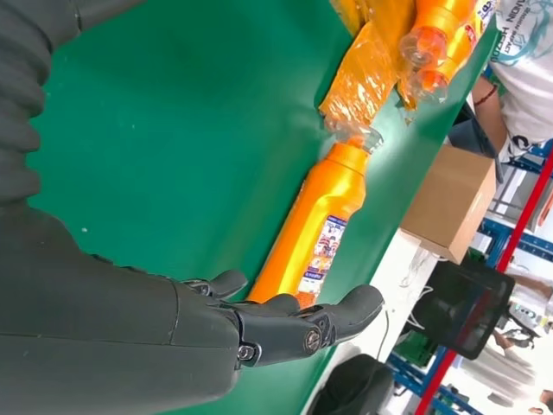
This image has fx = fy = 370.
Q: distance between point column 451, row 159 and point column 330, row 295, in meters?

I get 0.379 m.

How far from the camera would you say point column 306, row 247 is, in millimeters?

Point column 306, row 247 sits about 418 mm away.

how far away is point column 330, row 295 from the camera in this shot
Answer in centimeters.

Roughly 63.7 cm from the viewpoint.

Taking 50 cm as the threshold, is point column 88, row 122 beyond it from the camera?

no

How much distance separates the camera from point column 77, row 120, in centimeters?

25.3 cm.

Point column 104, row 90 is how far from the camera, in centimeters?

The camera is 25.8 cm from point column 104, row 90.

